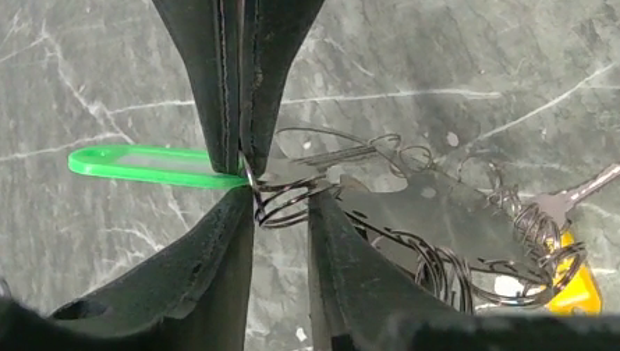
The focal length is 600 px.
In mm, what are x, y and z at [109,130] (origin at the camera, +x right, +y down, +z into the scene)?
(-167, -38, 498)

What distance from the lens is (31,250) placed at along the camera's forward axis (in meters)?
0.54

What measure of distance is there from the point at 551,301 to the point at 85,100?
1.361 feet

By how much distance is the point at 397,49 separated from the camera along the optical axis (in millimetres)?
341

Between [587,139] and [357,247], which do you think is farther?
[587,139]

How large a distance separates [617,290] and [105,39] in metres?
0.44

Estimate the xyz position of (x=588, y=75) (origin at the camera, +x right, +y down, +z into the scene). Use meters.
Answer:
(0.130, -0.047, 0.278)

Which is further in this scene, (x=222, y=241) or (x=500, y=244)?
(x=500, y=244)

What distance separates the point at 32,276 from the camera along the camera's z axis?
1.758ft

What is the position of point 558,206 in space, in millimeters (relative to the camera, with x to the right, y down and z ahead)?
(114, 14, 280)

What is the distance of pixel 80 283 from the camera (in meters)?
0.49

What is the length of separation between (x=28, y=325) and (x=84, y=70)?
1.771 feet

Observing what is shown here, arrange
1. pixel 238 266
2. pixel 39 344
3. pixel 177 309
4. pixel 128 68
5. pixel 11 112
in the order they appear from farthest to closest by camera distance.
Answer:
pixel 11 112
pixel 128 68
pixel 238 266
pixel 177 309
pixel 39 344

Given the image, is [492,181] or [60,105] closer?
[492,181]

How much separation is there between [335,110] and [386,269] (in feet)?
0.90

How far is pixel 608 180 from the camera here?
268 mm

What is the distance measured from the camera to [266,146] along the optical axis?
0.440ft

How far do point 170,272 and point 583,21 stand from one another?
25.9 centimetres

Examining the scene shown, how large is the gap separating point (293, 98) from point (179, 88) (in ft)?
0.37

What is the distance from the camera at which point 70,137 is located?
0.53 metres

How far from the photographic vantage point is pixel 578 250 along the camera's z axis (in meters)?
0.27

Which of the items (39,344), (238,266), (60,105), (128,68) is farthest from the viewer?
(60,105)

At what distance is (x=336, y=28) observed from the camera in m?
0.37
